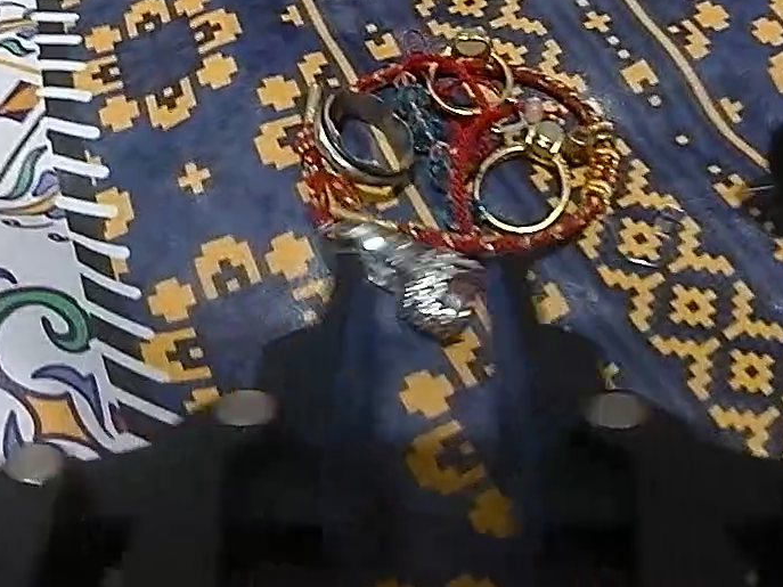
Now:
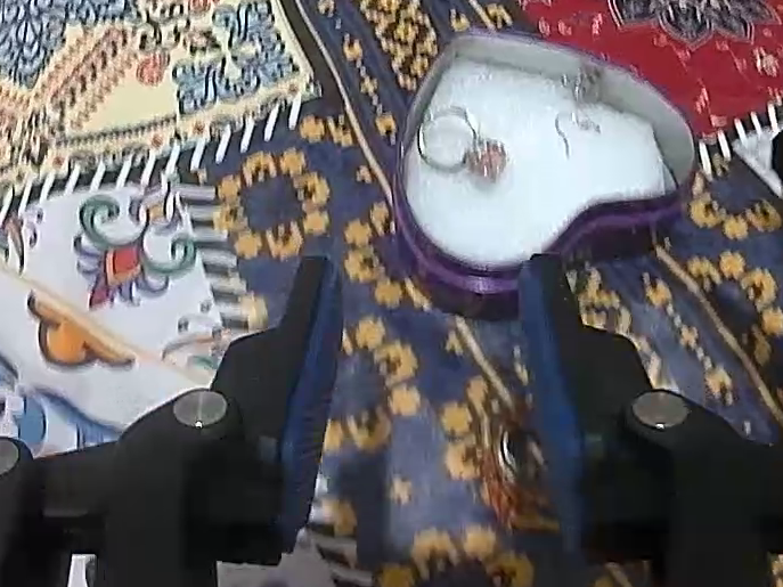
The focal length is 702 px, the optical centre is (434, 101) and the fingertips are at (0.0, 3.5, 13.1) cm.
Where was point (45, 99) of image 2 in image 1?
out of view
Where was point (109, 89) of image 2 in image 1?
out of view
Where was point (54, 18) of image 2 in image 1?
out of view
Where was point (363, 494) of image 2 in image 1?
[146, 182]
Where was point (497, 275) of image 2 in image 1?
out of view
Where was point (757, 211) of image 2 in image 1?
out of view
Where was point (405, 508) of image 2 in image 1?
[197, 203]
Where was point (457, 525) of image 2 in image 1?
[263, 232]
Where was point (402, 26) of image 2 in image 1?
out of view
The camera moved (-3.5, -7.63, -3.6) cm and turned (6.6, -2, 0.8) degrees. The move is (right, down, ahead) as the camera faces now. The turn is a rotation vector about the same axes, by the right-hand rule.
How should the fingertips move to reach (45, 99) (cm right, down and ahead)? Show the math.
Match in image 1: out of view, so can't triangulate
Estimated depth ≈ 25.4 cm
Right of the camera ≈ -15.9 cm
Down from the camera ≈ -0.1 cm
Offset = (right, down, depth) - fingertips = (-15.9, -0.1, 25.4) - (0.0, 3.5, 13.1) = (-15.9, -3.6, 12.3) cm
Between the fingers? no
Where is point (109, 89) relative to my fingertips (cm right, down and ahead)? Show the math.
Match in image 1: out of view, so can't triangulate
Estimated depth ≈ 26.5 cm
Right of the camera ≈ -13.3 cm
Down from the camera ≈ -0.5 cm
Offset = (right, down, depth) - fingertips = (-13.3, -0.5, 26.5) - (0.0, 3.5, 13.1) = (-13.3, -4.0, 13.4) cm
Between the fingers? no
